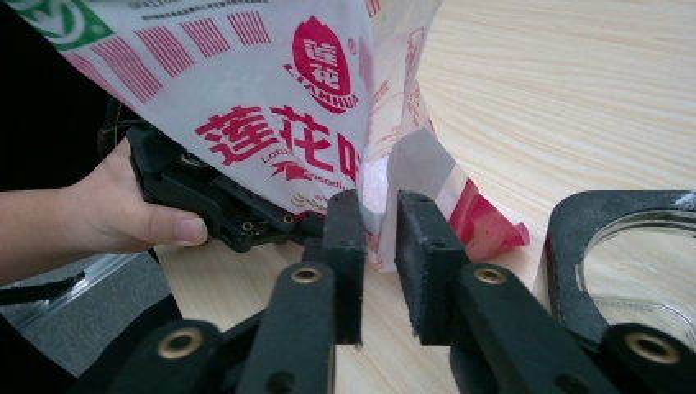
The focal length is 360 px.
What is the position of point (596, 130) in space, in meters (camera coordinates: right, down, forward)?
(0.178, -0.047, 0.253)

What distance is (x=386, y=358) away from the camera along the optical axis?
192 millimetres

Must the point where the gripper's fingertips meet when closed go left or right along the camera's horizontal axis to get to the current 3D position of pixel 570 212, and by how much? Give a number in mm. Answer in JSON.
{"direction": "right", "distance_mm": 72}

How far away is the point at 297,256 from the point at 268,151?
12.9 centimetres

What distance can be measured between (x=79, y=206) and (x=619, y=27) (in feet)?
1.49

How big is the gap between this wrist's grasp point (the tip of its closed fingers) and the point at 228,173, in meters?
0.07

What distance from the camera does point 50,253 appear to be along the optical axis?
0.24 metres

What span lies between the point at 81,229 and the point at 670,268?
0.33 m

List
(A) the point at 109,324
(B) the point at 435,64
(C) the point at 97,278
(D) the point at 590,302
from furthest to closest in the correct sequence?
(C) the point at 97,278 > (A) the point at 109,324 > (B) the point at 435,64 > (D) the point at 590,302

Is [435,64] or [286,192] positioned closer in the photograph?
[286,192]

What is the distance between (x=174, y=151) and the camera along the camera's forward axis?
18.1 centimetres

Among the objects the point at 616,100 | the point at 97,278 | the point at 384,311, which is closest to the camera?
the point at 384,311

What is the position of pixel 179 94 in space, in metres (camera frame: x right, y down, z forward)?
(-0.053, -0.032, 0.112)

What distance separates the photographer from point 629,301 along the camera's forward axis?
177 millimetres

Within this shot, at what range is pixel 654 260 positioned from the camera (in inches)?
7.35

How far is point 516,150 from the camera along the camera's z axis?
0.858 feet

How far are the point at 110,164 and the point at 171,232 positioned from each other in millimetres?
67

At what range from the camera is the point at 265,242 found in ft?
0.63

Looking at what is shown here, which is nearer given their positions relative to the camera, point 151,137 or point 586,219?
point 586,219

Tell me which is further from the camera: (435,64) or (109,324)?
(109,324)

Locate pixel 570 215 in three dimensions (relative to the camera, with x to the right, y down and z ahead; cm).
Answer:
(8.0, 0.7, 12.8)

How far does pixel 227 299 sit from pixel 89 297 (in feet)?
4.19

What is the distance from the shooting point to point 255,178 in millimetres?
151

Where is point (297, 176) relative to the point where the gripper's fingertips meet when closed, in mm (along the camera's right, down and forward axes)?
(-30, -15, 40)

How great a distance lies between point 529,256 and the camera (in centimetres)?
20.6

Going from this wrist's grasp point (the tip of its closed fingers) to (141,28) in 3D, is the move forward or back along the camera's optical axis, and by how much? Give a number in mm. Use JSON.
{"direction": "back", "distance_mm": 19}

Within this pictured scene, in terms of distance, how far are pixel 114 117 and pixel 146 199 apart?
2.29 inches
